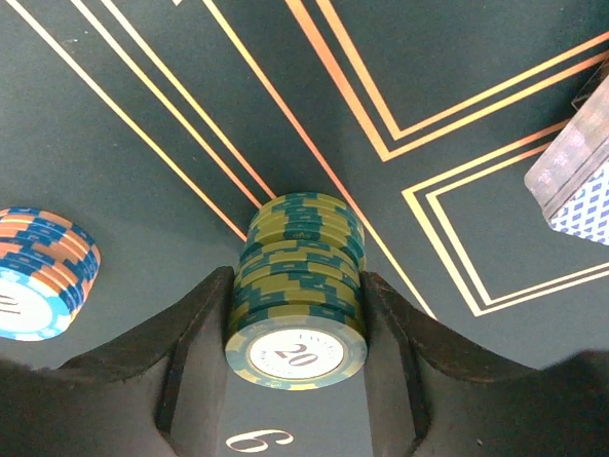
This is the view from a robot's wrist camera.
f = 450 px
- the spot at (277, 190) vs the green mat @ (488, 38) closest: The green mat @ (488, 38)
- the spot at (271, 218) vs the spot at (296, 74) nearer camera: The spot at (296, 74)
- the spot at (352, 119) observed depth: 12.5 cm
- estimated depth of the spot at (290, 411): 25.1 cm
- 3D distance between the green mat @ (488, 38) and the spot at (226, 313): 9.8 cm
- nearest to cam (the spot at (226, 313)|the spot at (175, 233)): The spot at (226, 313)
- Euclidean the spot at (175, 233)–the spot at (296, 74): 7.2 cm
